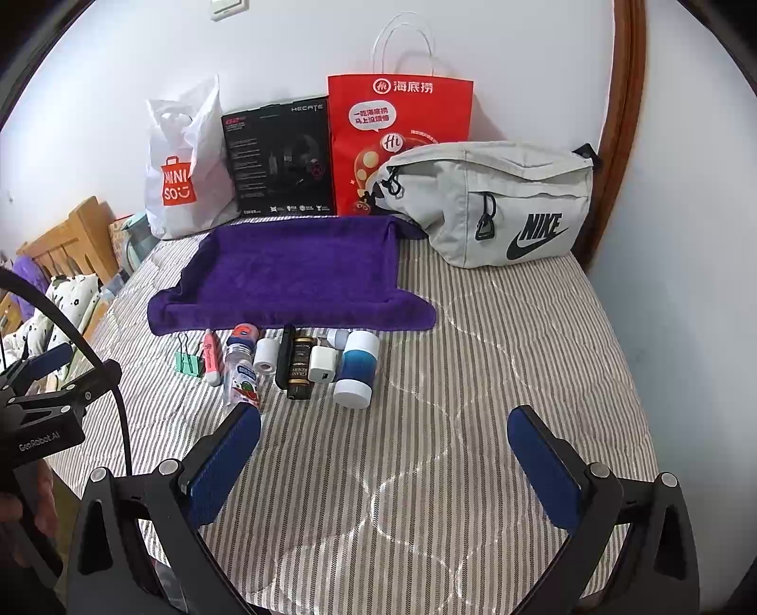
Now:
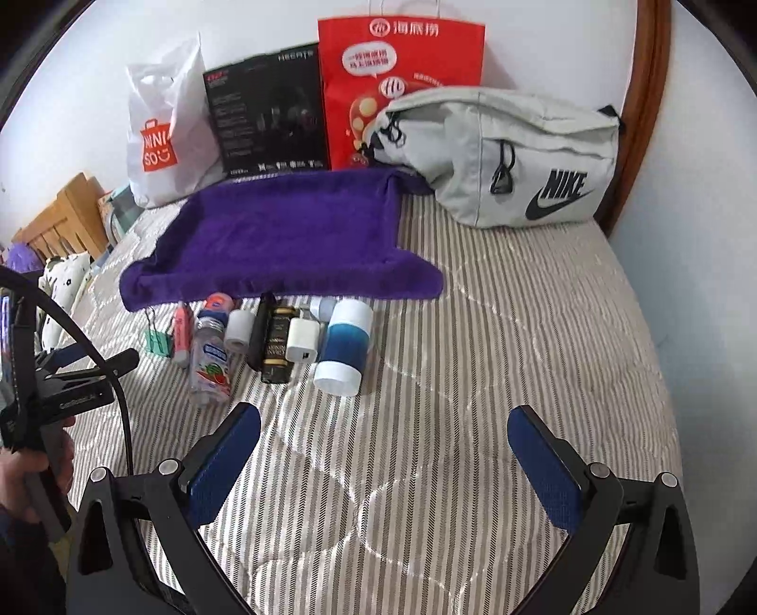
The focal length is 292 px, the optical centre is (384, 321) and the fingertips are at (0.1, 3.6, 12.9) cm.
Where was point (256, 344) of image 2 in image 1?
[282, 366]
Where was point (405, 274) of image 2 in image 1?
[404, 310]
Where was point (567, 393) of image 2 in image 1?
[541, 403]
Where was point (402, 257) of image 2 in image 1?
[402, 296]
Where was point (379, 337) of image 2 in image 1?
[384, 361]
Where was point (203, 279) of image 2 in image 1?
[227, 311]
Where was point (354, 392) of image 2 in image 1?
[365, 405]
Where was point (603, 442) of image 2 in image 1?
[577, 444]
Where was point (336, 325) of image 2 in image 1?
[349, 351]
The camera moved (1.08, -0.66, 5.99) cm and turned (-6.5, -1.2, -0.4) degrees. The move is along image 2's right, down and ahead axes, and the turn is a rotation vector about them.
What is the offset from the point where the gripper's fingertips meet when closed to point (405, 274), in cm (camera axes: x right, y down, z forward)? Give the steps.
Match in image 1: (404, 310)
Lens distortion: small
Corrected for the turn = (404, 310) rotated by (6.5, 1.2, 0.4) degrees = (411, 277)
Disparity in x = 411 - 405 = 6 px, too small to triangulate
Depth by eye ≈ 26.7 cm
Right of the camera = (x - centre x) · depth / focal length = (405 - 384) · 26.7 / 292 = 1.9 cm
Down from the camera = (y - centre y) · depth / focal length = (274 - 321) · 26.7 / 292 = -4.3 cm
From the fingertips = (right, down, depth) - fingertips = (1.9, -4.3, 26.7) - (0.1, 3.6, 12.9) = (1.8, -7.9, 13.8) cm
Would the fingertips close on that exact spot? no
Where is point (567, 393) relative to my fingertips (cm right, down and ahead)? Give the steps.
Match in image 1: (541, 403)
Lens distortion: too large to triangulate
Depth by eye ≈ 22.5 cm
Right of the camera ≈ 16.8 cm
Down from the camera ≈ 6.6 cm
From the fingertips = (right, down, depth) - fingertips = (16.8, 6.6, 22.5) - (0.1, 3.6, 12.9) = (16.7, 3.0, 9.6) cm
Would the fingertips close on that exact spot? no
